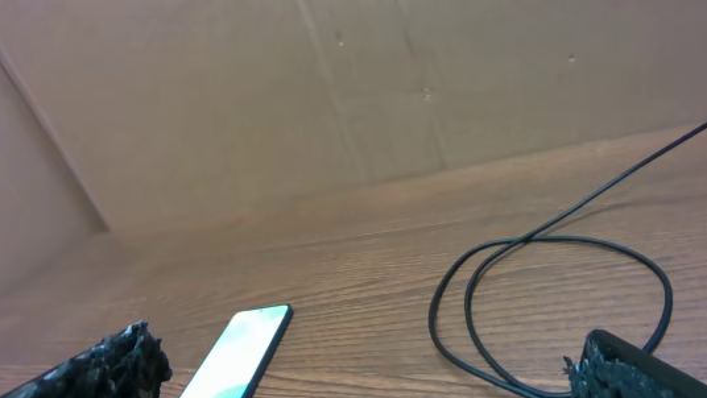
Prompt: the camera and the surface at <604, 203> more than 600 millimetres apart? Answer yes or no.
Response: No.

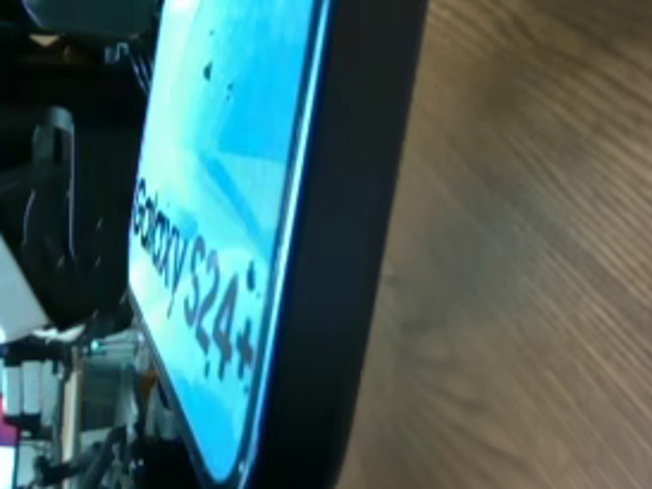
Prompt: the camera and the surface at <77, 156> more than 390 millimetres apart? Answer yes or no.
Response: No.

